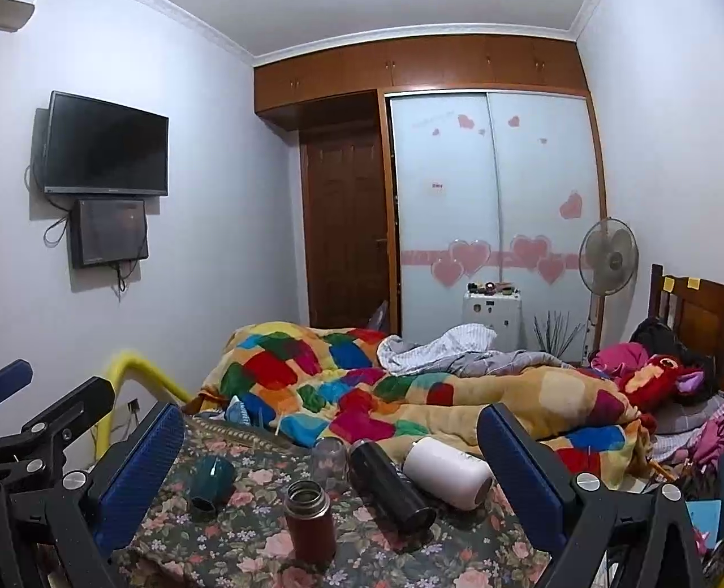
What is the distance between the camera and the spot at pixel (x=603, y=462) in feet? 1.9 ft.
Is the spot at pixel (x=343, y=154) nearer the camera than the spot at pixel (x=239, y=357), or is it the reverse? The spot at pixel (x=239, y=357).
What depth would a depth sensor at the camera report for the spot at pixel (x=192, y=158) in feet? 6.0 ft.
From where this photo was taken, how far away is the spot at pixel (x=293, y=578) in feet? 1.1 ft.
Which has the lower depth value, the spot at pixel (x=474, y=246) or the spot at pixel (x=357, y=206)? The spot at pixel (x=474, y=246).
